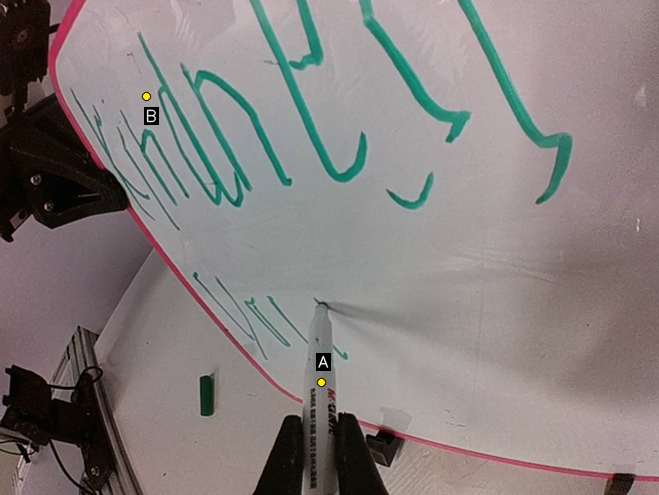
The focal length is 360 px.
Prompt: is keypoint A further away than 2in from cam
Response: Yep.

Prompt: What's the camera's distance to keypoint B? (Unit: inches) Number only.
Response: 4

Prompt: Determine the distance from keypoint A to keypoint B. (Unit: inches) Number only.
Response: 4

